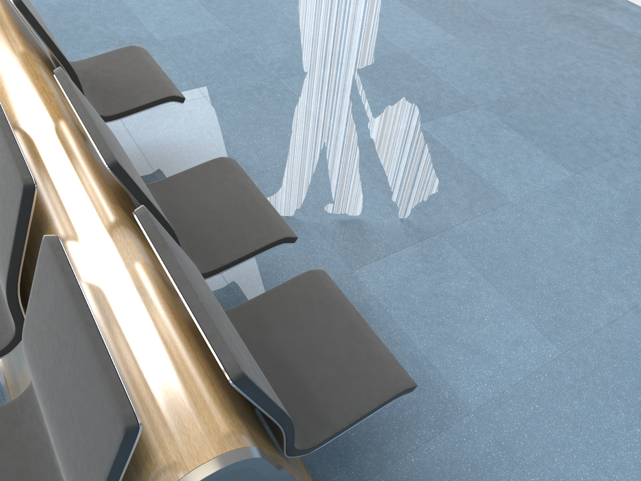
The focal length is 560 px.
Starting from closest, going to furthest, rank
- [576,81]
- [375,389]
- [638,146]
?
[375,389]
[638,146]
[576,81]

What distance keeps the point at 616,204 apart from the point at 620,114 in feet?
3.17

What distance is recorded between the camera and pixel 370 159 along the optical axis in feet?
9.54

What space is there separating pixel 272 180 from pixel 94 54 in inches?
61.1

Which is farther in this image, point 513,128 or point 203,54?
point 203,54

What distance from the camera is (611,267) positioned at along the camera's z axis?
8.28 ft

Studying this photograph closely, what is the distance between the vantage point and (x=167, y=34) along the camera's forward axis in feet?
11.9

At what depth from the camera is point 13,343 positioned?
1.51 m

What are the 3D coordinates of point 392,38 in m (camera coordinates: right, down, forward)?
(0.51, -1.43, 3.92)

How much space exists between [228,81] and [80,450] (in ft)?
8.69

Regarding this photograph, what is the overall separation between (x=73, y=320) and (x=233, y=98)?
236 centimetres

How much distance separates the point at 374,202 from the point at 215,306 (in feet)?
5.12

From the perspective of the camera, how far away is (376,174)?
282 centimetres

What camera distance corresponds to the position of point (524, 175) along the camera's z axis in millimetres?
2948

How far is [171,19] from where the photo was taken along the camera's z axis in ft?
12.4

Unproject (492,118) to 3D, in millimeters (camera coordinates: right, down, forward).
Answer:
(1025, -726, 3311)

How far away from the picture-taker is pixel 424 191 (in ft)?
8.21

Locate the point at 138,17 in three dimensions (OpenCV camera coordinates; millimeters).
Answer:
(-1230, -1505, 3754)

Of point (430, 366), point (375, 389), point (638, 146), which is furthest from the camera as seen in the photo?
point (638, 146)

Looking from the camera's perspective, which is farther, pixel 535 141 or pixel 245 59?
pixel 245 59

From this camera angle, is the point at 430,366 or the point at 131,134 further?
the point at 131,134

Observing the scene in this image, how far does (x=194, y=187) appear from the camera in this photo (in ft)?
6.65

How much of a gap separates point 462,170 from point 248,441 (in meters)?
2.23
